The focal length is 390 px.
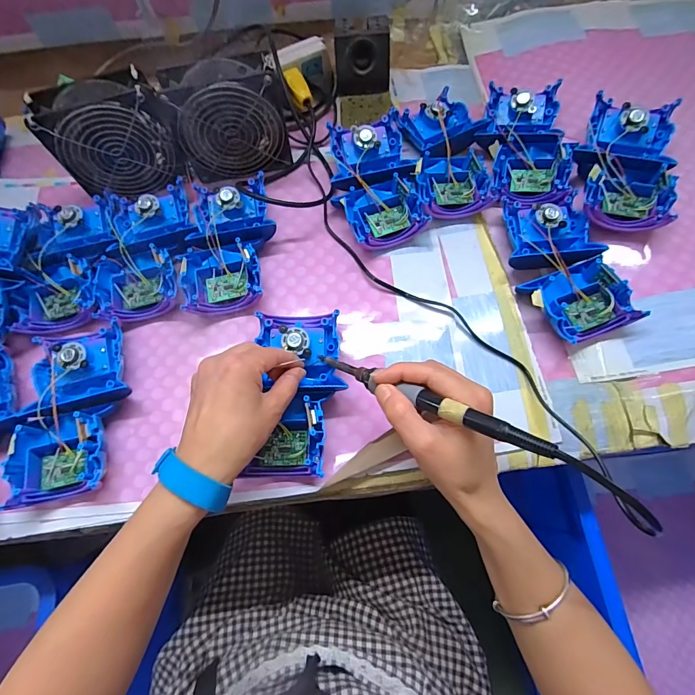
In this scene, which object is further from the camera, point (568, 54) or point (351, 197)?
point (568, 54)

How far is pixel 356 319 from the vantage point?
1.365 feet

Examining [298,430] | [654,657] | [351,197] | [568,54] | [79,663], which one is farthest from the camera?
[654,657]

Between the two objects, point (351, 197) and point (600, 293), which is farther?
point (351, 197)

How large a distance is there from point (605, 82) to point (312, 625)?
29.68 inches

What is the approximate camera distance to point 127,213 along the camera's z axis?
448mm

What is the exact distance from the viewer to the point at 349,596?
1.552 ft

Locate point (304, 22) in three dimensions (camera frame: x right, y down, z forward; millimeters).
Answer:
(-61, -465, 559)

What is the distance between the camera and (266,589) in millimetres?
509

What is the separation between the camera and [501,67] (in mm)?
539

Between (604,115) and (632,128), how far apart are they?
3.6cm

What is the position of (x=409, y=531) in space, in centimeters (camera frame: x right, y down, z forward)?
(8.1, 24.3, 51.7)

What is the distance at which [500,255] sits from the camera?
17.10 inches

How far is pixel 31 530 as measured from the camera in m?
0.35

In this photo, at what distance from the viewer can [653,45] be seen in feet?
1.75

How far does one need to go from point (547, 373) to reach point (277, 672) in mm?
387

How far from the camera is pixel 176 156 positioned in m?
0.46

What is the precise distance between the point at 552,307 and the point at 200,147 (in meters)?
0.42

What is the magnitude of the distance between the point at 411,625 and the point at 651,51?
2.600ft

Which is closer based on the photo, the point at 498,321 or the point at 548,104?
the point at 498,321

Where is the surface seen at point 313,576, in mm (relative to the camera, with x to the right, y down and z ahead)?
(-48, 321, 548)

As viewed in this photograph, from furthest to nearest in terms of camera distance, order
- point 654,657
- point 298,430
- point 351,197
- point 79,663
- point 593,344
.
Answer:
point 654,657 > point 351,197 > point 593,344 > point 298,430 > point 79,663

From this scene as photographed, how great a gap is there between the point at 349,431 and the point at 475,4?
2.081ft
